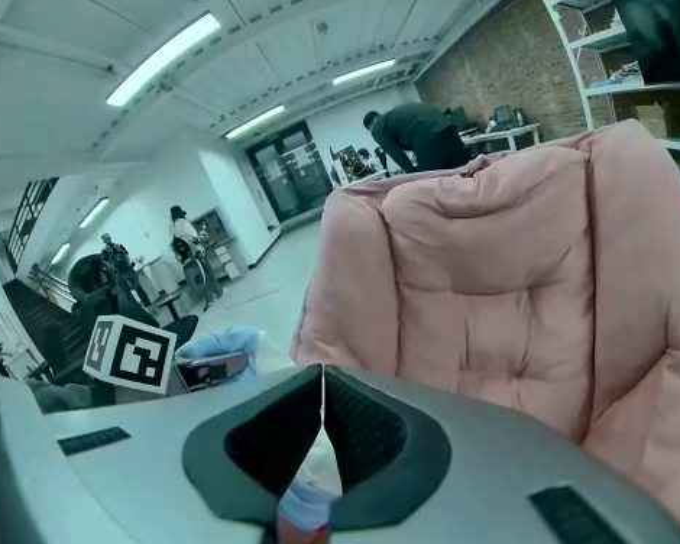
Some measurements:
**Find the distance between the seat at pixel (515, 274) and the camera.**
approx. 0.30 meters

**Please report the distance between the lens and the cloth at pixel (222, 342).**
approx. 0.28 meters

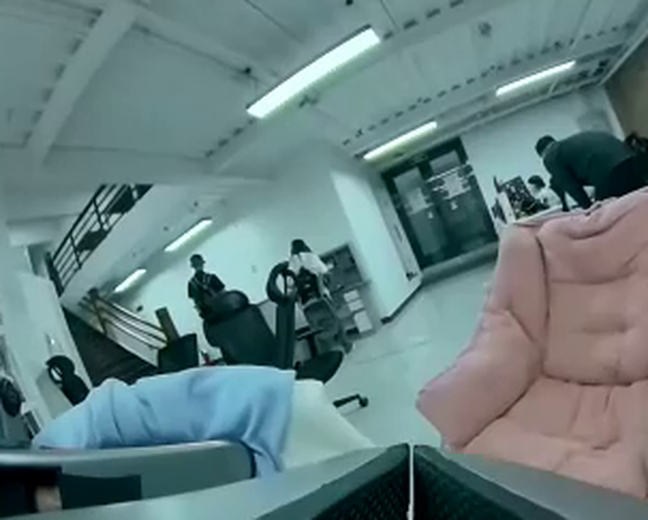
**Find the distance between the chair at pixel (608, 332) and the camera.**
approx. 0.61 meters

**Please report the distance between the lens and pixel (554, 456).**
approx. 0.45 meters

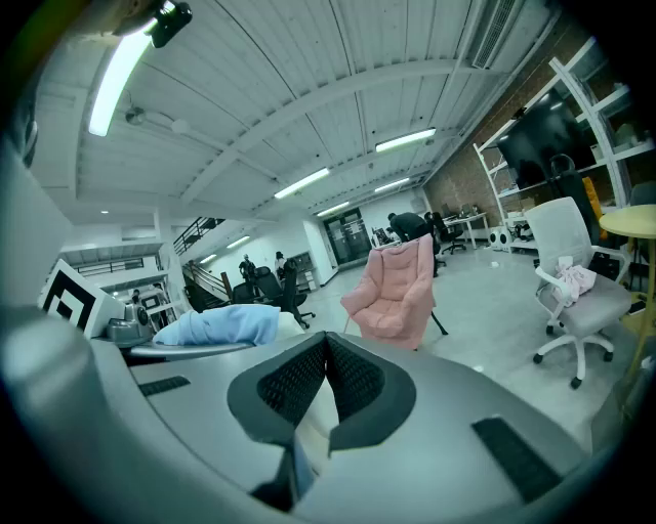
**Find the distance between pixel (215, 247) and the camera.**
approx. 5.01 meters

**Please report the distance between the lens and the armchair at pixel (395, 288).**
approx. 1.26 meters

